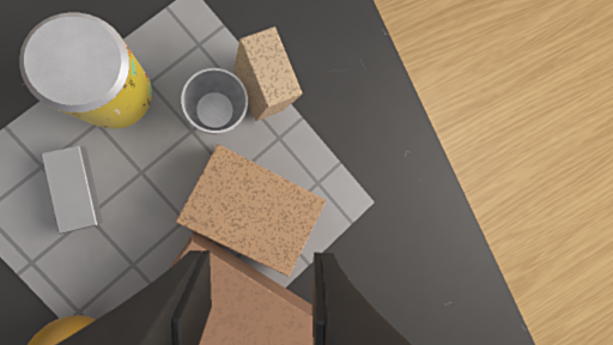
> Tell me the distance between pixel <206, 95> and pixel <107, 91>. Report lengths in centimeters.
around 13.5cm
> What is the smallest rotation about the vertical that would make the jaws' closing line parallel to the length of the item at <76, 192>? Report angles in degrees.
around 76 degrees
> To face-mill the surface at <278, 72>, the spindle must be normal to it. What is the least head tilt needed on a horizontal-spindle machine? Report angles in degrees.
around 90 degrees
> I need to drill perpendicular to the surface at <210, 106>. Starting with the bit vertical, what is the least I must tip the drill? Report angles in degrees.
around 0 degrees
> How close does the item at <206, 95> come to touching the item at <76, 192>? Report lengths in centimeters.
around 9.3cm
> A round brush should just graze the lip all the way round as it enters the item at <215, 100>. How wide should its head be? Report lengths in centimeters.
around 5.0cm
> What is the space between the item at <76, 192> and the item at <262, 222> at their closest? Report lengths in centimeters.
around 6.6cm
